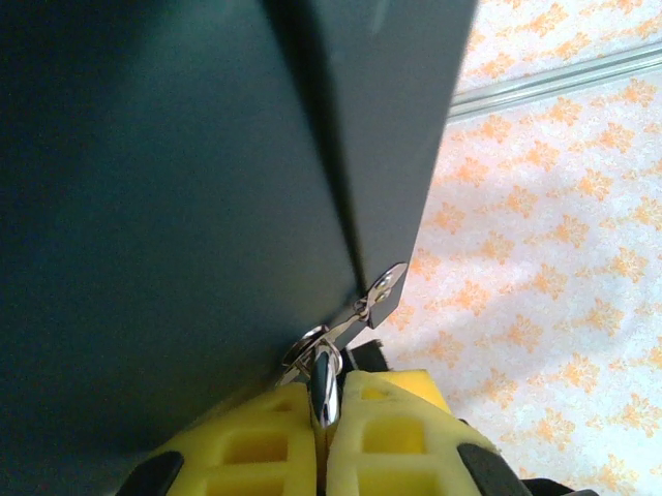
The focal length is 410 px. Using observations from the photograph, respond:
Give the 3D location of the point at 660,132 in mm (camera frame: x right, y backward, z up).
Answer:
(560, -676, 195)

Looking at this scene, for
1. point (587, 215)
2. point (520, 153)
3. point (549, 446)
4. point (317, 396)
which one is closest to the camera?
point (317, 396)

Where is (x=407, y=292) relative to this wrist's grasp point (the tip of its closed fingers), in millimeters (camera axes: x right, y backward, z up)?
(134, -586, -39)

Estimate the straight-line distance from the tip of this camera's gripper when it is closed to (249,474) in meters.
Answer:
0.037

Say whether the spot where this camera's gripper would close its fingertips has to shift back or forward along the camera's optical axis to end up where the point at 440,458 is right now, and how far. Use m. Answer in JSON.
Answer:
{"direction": "back", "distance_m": 0.034}

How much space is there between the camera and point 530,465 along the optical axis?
1.912ft

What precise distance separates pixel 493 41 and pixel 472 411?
568 mm

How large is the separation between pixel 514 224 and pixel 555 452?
349 mm

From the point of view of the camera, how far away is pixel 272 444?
7.2 cm

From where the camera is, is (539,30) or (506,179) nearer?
(539,30)

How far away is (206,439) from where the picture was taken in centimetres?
6.6

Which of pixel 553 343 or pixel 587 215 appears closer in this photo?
pixel 553 343

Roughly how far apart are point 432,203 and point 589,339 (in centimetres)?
32.1

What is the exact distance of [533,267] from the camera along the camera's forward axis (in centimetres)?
65.5

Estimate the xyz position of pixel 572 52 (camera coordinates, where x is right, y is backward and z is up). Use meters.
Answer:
(0.410, -0.670, 0.328)

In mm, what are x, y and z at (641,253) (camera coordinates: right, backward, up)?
(496, -633, -7)

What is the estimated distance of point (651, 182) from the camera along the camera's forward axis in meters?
0.658

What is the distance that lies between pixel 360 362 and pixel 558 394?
52.6 centimetres

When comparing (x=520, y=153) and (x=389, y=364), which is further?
(x=520, y=153)

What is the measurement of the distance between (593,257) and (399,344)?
1.109 ft

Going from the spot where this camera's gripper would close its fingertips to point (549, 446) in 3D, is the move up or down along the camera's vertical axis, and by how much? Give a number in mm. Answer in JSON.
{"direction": "down", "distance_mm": 253}

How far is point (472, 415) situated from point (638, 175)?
0.479 meters

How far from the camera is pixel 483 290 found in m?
0.660

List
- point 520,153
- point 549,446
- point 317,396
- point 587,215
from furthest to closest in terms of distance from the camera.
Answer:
point 520,153 > point 587,215 > point 549,446 > point 317,396

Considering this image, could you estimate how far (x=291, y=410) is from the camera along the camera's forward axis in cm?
7.6

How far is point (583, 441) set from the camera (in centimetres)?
57.9

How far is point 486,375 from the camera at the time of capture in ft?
2.049
